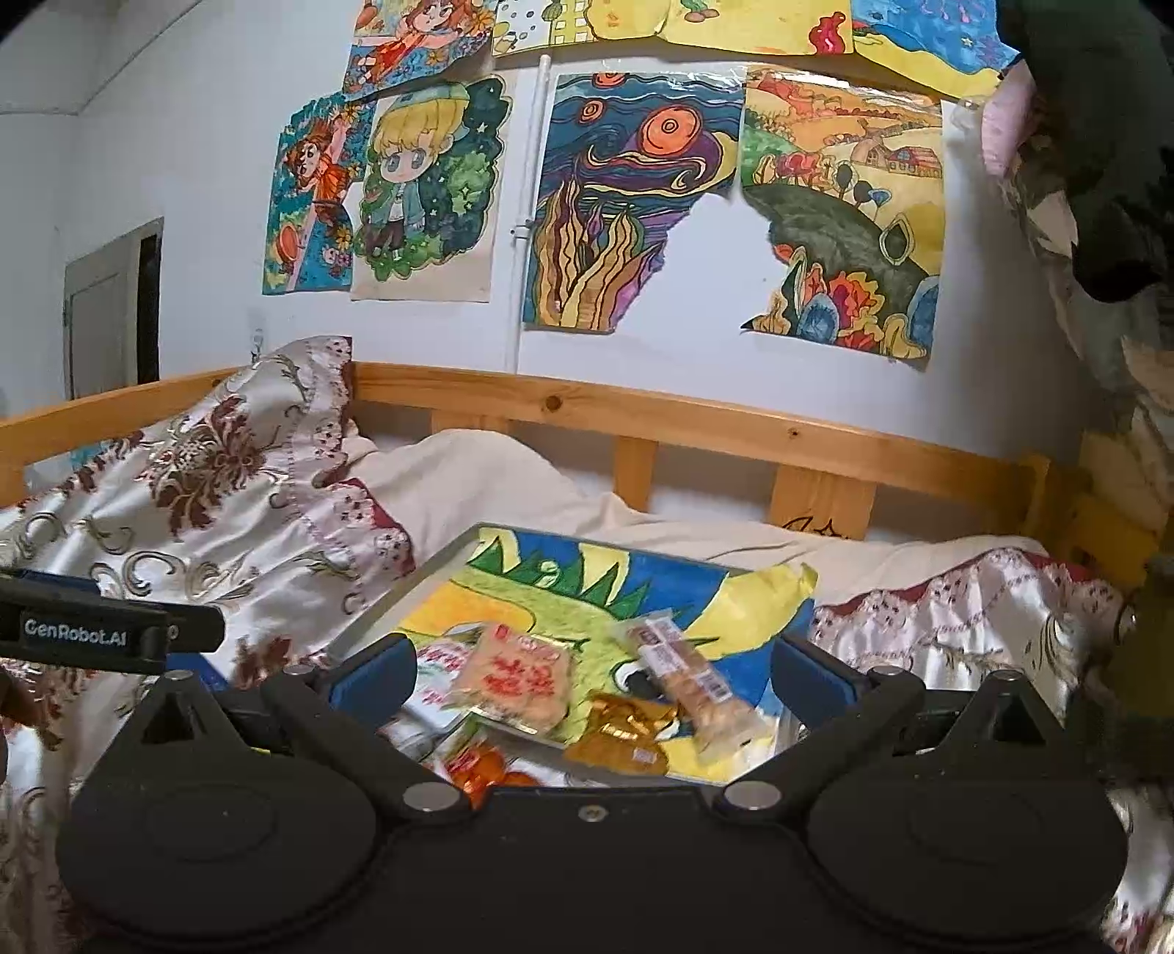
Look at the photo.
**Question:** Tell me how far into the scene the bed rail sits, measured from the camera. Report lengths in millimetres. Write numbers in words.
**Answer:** six hundred twenty-six millimetres

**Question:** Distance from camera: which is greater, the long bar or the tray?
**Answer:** the tray

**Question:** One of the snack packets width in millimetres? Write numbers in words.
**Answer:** seventy-eight millimetres

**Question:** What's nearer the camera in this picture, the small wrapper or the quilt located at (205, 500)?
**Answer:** the small wrapper

